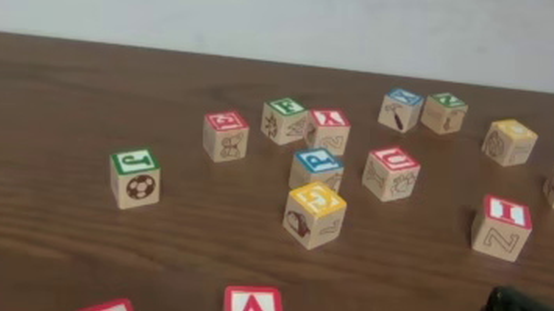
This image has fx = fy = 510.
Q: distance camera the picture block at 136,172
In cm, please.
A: about 35.6 cm
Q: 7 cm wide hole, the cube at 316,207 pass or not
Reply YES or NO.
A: YES
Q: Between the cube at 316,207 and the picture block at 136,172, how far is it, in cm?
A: about 12.6 cm
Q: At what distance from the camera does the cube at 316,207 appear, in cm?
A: about 34.3 cm
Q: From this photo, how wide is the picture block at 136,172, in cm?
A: about 3.4 cm
